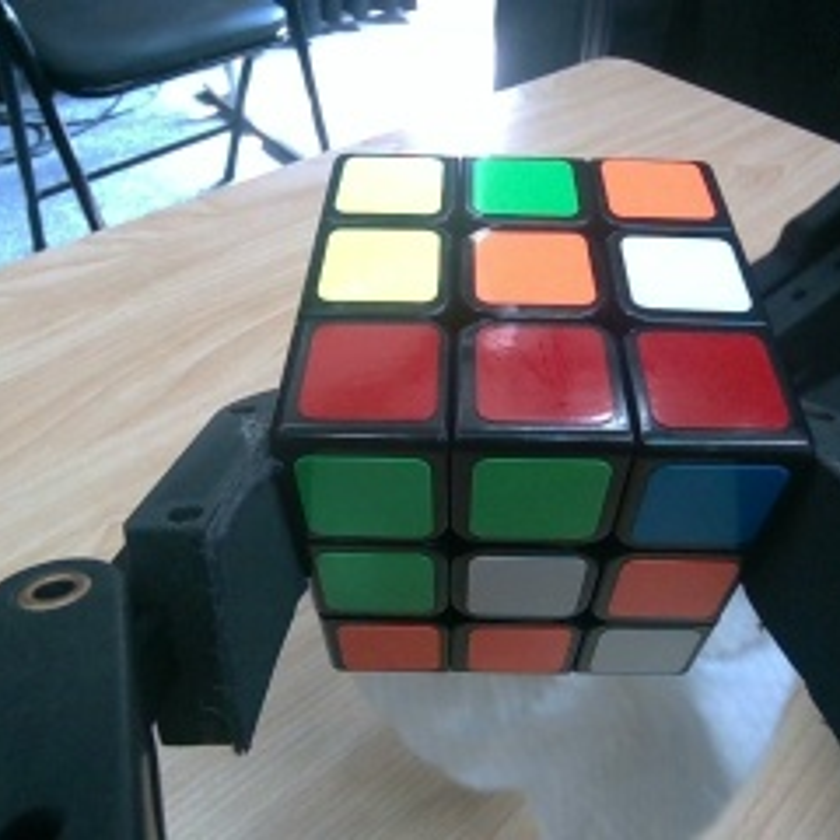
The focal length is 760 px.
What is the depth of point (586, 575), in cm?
8.8
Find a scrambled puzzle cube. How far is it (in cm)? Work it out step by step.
Position in the image: (540, 446)
Endpoints: (278, 413), (799, 413)
Span in the image = 799 - 278 = 521 px
Real span ≈ 5.2 cm
Depth = focal length · real span / span in the image = 760 · 5.2 / 521 = 7.6 cm
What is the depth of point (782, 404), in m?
0.08
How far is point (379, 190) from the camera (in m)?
0.10
